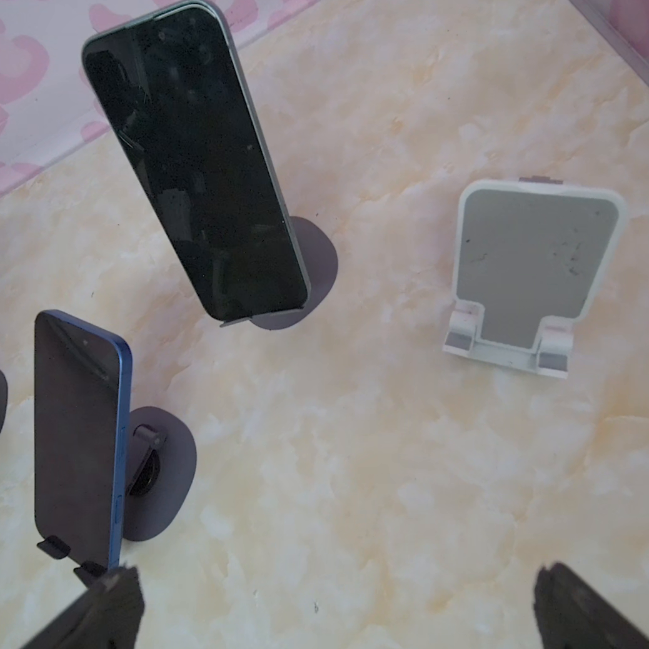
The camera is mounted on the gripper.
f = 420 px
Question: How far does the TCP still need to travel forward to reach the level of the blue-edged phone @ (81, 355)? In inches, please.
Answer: 5.7 in

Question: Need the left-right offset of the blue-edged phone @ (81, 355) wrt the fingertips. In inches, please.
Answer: 5.3 in left

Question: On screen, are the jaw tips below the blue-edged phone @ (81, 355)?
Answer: yes

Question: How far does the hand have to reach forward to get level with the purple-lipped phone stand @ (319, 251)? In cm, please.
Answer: 24.8 cm

